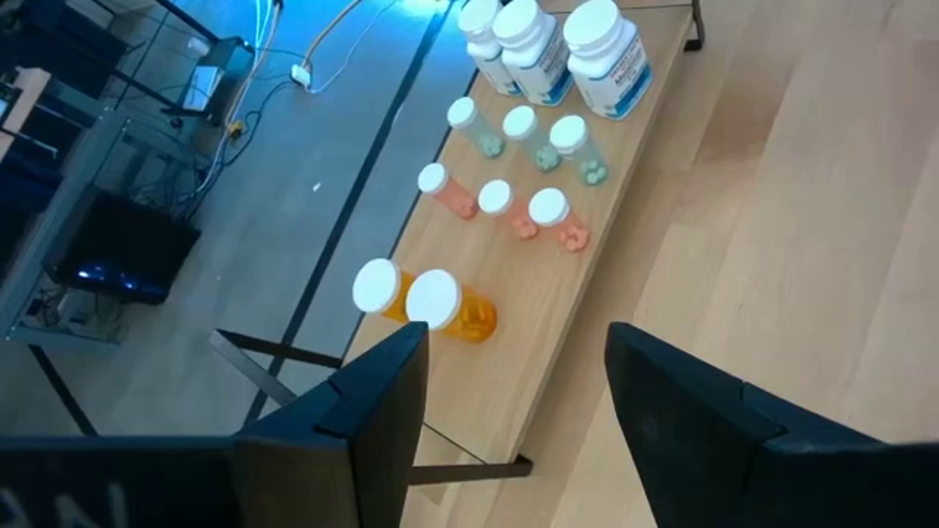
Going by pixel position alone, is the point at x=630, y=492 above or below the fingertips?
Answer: The point at x=630, y=492 appears below the fingertips in the photo.
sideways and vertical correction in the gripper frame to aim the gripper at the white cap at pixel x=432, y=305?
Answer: The in-plane displacement from the gripper axis to the white cap at pixel x=432, y=305 amounts to 41 mm left and 85 mm down.
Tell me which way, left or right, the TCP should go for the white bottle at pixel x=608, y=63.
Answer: Right, as far as I can tell.
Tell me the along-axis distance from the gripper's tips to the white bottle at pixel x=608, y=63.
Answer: The white bottle at pixel x=608, y=63 is 275 mm ahead.
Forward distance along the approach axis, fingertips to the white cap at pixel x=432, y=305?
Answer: 213 mm forward.
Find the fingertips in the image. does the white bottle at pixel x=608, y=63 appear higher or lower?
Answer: In the image, the white bottle at pixel x=608, y=63 appears higher than the fingertips.
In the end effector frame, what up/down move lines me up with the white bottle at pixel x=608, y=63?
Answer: Nudge it 78 mm up.
